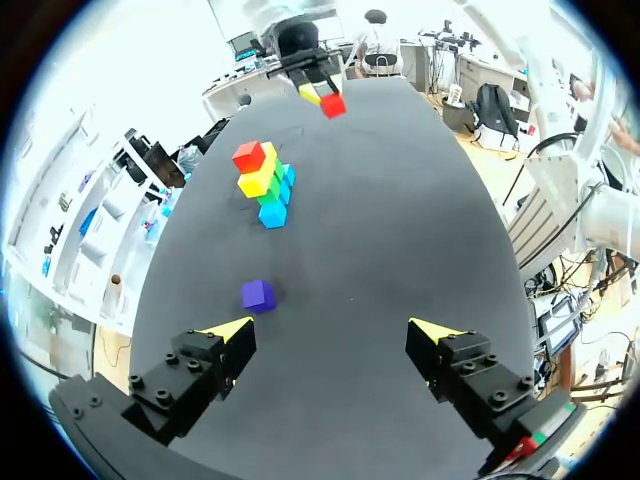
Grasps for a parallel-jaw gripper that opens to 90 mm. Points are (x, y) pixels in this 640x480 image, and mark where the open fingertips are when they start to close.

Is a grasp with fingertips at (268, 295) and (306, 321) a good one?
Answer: No

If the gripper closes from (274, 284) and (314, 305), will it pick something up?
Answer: No

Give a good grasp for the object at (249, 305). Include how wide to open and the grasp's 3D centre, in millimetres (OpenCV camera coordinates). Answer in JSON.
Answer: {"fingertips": [[260, 275], [263, 325]], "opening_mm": 68, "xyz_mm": [-86, 70, 250]}

